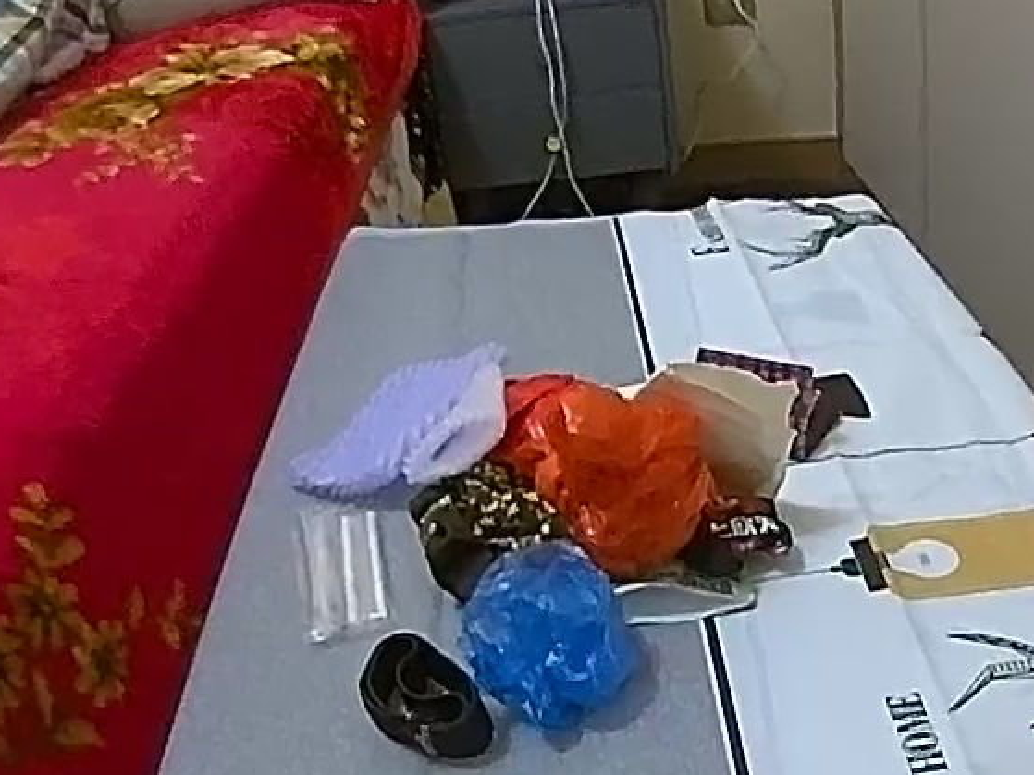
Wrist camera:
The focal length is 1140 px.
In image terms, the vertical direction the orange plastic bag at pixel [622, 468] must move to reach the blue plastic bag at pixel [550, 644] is down.
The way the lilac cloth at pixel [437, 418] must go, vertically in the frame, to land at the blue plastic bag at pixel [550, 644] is down.
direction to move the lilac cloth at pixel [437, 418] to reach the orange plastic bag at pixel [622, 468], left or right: right
